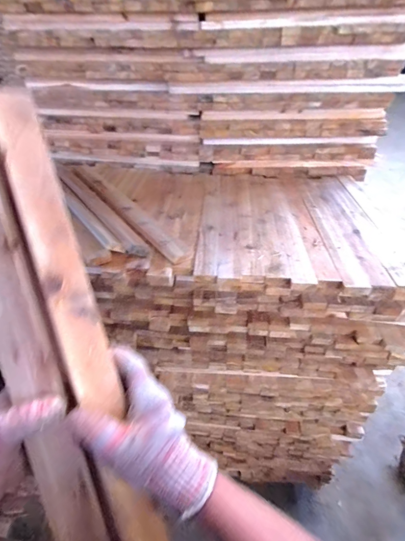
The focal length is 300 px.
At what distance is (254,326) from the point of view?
63.6cm

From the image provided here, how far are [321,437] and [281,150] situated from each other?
83.4 centimetres

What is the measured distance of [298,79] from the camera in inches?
30.53

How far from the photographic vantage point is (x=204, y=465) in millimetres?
302

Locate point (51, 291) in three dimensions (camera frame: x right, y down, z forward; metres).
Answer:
(-0.149, 0.021, 0.292)

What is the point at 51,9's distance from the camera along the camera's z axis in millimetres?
778

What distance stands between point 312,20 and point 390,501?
1.696 meters

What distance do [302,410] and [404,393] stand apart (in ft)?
3.940

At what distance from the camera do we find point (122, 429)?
28.5cm

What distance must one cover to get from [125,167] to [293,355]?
77.1cm

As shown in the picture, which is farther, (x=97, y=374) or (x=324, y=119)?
(x=324, y=119)

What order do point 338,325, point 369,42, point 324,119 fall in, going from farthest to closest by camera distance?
point 324,119, point 369,42, point 338,325

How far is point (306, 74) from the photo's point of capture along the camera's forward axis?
30.10 inches

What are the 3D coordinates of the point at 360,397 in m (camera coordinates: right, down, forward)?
(0.393, 0.318, 0.773)

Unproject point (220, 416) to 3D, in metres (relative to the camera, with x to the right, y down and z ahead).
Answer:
(0.052, 0.428, 0.893)

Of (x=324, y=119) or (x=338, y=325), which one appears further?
(x=324, y=119)

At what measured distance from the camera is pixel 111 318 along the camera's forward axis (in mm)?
652

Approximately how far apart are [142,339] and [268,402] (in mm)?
375

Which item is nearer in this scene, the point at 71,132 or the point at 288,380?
the point at 288,380

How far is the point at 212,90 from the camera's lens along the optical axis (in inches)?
32.03

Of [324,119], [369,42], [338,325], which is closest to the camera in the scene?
[338,325]

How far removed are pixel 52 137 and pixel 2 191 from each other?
2.613 feet

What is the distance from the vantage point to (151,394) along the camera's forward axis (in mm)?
308
